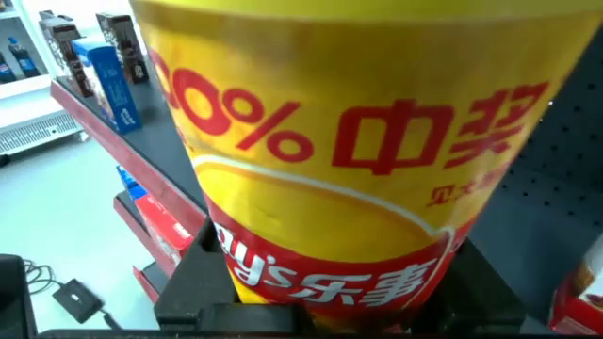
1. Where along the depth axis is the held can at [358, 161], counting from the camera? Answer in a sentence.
The range from the camera to the held can at [358, 161] is 0.042 m.
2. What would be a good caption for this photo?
A gripper holds a yellow and red Lay's container in front of store-style shelves.
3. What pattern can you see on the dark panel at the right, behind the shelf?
It has rows of small holes, like a pegboard.
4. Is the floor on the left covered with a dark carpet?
No, it's a pale, smooth floor.
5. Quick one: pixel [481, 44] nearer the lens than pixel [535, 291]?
Yes
